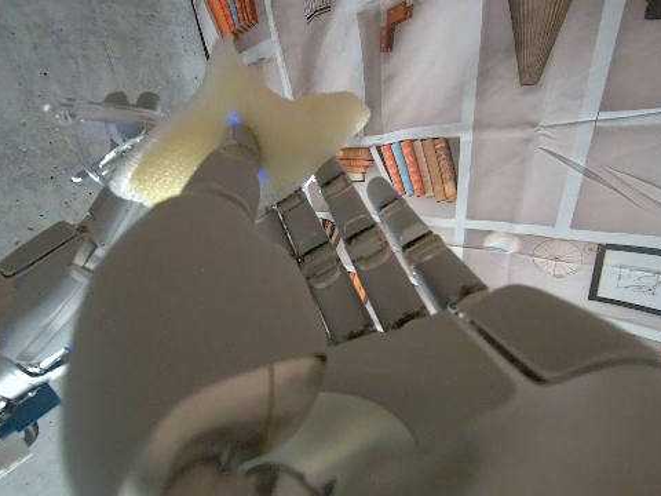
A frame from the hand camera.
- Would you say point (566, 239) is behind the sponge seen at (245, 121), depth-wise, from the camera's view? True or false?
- true
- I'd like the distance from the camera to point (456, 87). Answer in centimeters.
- 49.2 centimeters
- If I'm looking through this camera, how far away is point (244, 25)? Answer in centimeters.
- 64.4 centimeters
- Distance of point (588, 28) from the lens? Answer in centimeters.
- 39.3 centimeters
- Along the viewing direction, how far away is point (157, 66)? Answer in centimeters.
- 69.3 centimeters
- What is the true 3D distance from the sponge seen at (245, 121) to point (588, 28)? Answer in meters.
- 0.484 meters
